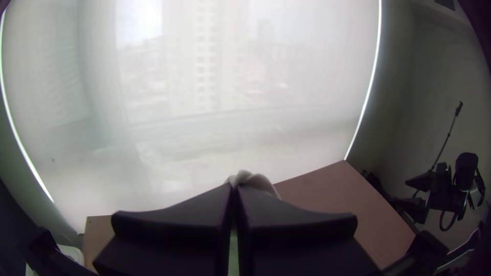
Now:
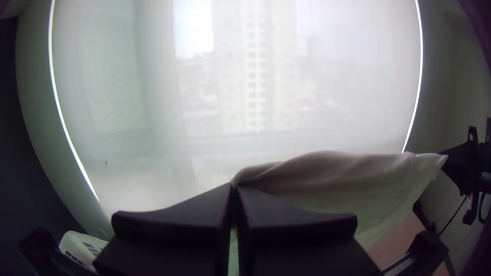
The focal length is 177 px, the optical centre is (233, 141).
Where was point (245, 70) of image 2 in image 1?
[193, 54]
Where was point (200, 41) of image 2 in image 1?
[149, 26]
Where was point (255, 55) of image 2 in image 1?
[205, 39]
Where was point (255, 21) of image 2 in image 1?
[206, 5]
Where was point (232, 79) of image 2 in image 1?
[180, 64]
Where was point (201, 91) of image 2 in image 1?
[149, 77]
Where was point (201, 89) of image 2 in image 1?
[149, 76]
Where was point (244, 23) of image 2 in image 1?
[195, 7]
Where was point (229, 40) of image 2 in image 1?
[178, 24]
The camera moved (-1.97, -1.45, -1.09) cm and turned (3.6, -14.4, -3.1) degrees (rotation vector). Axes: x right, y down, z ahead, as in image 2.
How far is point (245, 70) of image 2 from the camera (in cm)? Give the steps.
Same point in image 1: (193, 54)
Lens distortion: too large to triangulate
Depth ≈ 56.0 cm
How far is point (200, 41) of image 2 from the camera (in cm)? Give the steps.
Same point in image 1: (149, 26)
Lens distortion: too large to triangulate
Depth ≈ 50.7 cm
